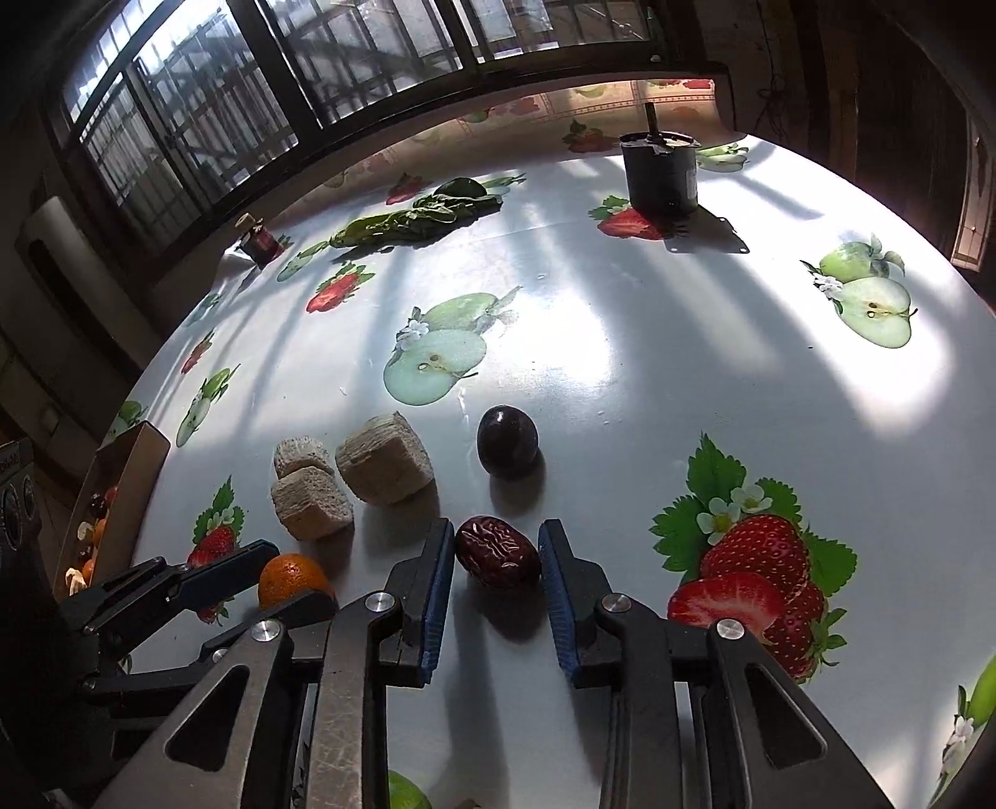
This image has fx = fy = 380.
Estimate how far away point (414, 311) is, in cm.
24.2
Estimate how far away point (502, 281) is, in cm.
23.3
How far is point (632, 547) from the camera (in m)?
0.117
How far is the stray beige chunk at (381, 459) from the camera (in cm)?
14.8
